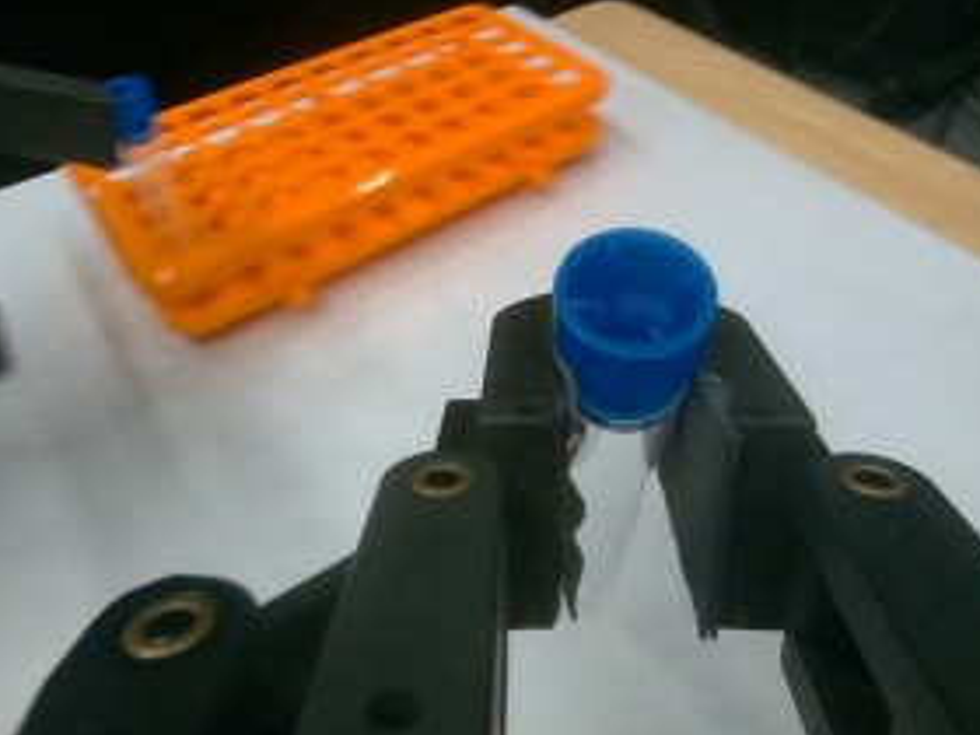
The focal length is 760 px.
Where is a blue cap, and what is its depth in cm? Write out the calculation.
Location: (635, 323)
Endpoints: (637, 229), (637, 428)
Apparent size = 428 − 229 = 199 px
Real size ≈ 2.2 cm
Distance = focal length × real size ÷ apparent size = 760 × 2.2 ÷ 199 = 8.4 cm
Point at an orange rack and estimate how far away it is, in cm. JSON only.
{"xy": [358, 148], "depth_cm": 34.9}
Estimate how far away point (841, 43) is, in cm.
142.1
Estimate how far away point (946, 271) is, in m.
0.35
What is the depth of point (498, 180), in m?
0.38
